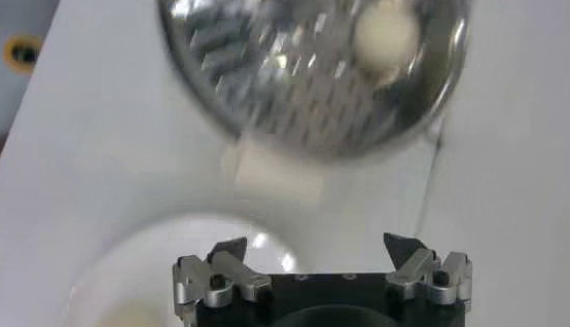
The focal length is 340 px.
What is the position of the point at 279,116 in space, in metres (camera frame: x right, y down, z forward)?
(-0.005, -0.047, 0.345)

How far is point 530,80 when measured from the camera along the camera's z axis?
510 mm

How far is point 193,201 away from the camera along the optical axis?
45.6 centimetres

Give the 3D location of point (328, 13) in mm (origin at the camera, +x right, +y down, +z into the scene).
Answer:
(47, -160, 361)

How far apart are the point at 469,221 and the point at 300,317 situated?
470mm

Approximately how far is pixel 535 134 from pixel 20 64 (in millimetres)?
1078

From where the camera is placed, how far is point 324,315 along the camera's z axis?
0.134 metres

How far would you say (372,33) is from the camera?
1.147 ft

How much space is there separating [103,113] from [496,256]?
57.6 centimetres

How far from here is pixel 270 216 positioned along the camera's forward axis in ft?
1.606

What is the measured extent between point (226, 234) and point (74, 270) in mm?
181

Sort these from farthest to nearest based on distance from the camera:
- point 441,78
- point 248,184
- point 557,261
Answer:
1. point 557,261
2. point 441,78
3. point 248,184

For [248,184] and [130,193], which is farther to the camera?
[130,193]

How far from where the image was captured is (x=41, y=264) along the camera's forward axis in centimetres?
40.1

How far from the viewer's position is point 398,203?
56.1 cm

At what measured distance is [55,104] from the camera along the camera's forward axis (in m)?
0.409

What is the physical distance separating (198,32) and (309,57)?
0.113 metres

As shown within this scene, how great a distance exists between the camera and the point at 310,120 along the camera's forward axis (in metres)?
0.357

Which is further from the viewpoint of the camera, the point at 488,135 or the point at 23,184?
the point at 488,135

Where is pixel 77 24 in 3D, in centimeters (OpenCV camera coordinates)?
(-24.9, -16.8, 41.8)

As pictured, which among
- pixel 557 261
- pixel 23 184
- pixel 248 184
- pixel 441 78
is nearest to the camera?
pixel 248 184

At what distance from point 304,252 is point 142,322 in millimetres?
230

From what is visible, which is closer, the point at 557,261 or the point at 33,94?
the point at 33,94
